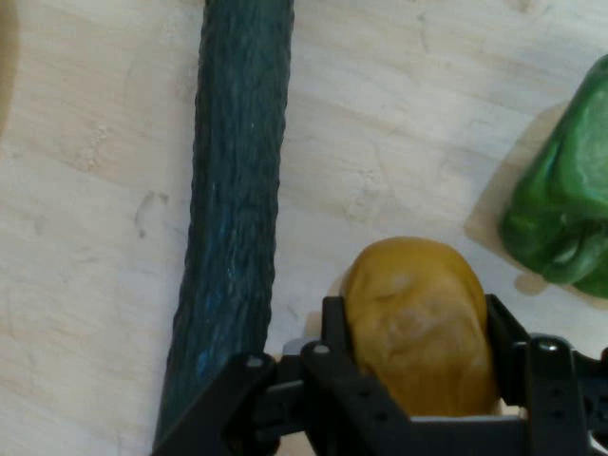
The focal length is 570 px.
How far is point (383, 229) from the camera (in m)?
0.241
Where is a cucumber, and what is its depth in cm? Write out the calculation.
Pixel: (233, 218)
Edge pixels: (190, 217), (274, 226)
Apparent size = √((274 − 190)² + (226 − 217)²) = 84 px
Physical size ≈ 3.3 cm
Distance from the camera = focal length × physical size / apparent size = 570 × 3.3 / 84 = 22.4 cm
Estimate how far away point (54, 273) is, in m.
0.248
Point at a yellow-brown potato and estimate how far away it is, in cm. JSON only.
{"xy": [418, 318], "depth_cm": 15.8}
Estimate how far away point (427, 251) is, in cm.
17.6
